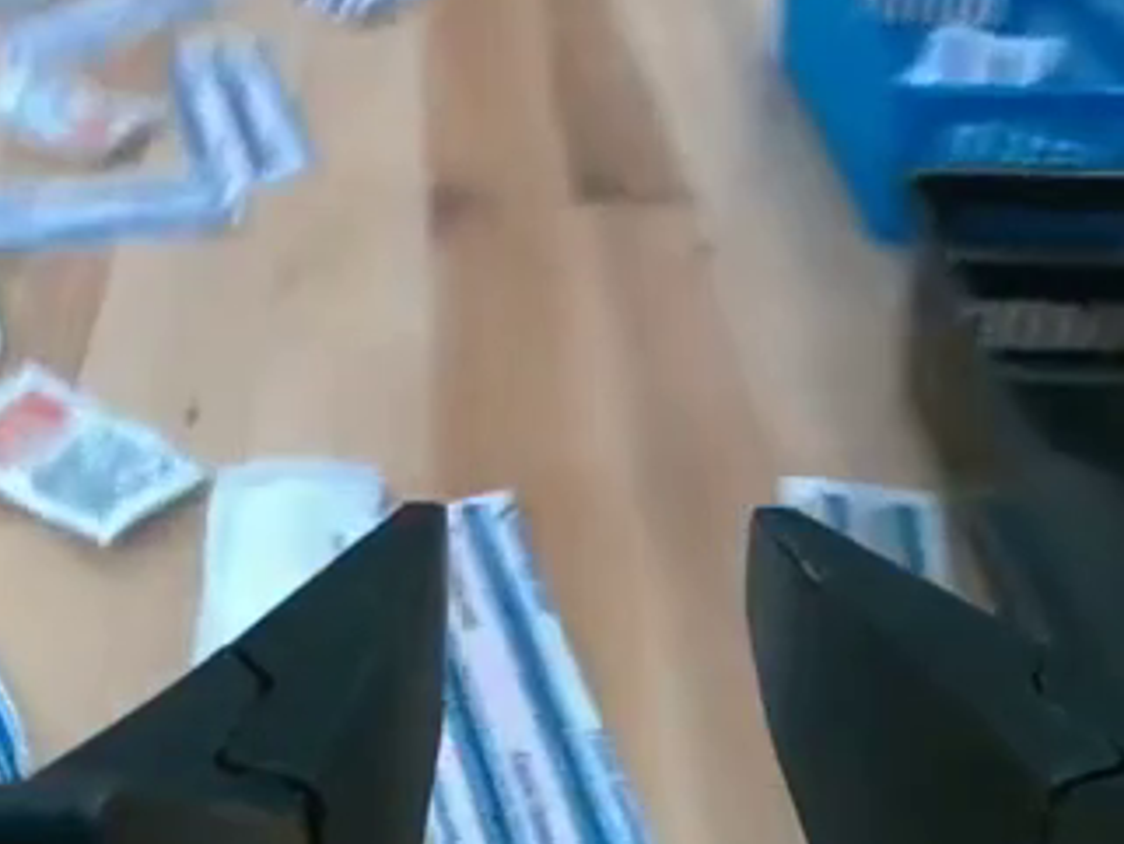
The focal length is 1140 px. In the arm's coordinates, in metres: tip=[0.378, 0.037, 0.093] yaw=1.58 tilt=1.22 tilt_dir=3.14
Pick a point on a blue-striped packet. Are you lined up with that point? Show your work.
Blue-striped packet: at (526, 702)
Going straight down, the gripper lands: below the image
Offset right in the image ≈ -0.002 m
Offset up in the image ≈ 0.050 m
Image right, in the arm's axes = (cos(yaw), sin(yaw)) = (cos(1.58), sin(1.58)) = (-0.009, 1.000)
Image up, in the arm's axes = (-sin(yaw), cos(yaw)) = (-1.000, -0.009)
Move = offset right · image right + offset up · image up = -0.002 · (-0.009, 1.000) + 0.050 · (-1.000, -0.009) = (-0.050, -0.002) m
New position = tip + move = (0.378, 0.037) + (-0.050, -0.002) = (0.328, 0.035) m
Distance to move = √((-0.050)² + (-0.002)²) = 0.050 m
Lined up (within 0.02 m)? 0.050 ≥ 0.02, so no
